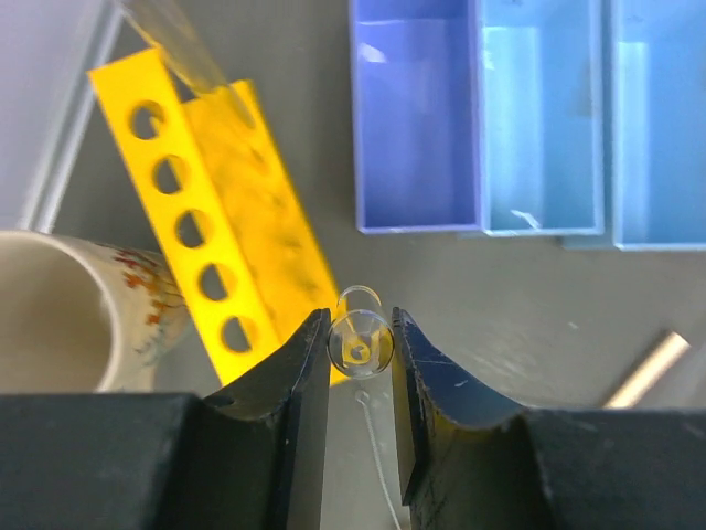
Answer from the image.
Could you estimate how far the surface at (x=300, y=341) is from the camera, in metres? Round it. 0.11 m.
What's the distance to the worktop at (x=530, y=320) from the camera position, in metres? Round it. 0.34 m.
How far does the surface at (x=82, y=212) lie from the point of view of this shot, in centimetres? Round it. 32 cm.
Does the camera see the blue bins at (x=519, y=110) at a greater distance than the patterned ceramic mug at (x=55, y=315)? Yes.
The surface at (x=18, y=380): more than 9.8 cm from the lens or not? Yes.
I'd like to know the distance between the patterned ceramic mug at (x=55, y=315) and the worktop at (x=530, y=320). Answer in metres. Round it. 0.33 m.
